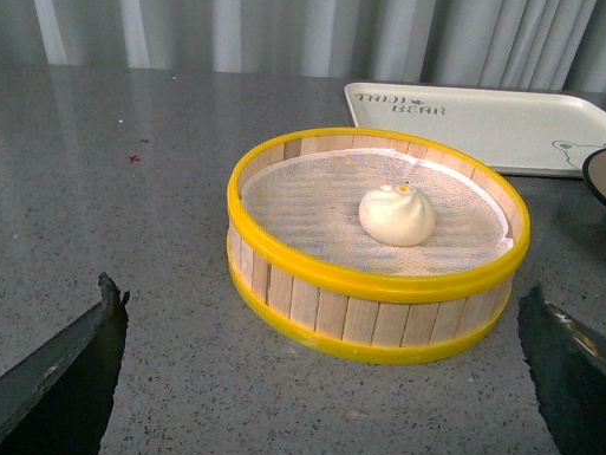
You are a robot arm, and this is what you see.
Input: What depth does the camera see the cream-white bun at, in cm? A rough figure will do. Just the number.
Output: 35
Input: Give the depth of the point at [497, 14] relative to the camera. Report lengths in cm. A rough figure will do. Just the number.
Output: 73
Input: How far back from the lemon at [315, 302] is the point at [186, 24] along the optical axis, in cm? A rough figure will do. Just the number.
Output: Not found
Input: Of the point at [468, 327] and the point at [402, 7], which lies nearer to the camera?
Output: point at [468, 327]
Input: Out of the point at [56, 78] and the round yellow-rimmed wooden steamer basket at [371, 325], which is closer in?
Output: round yellow-rimmed wooden steamer basket at [371, 325]
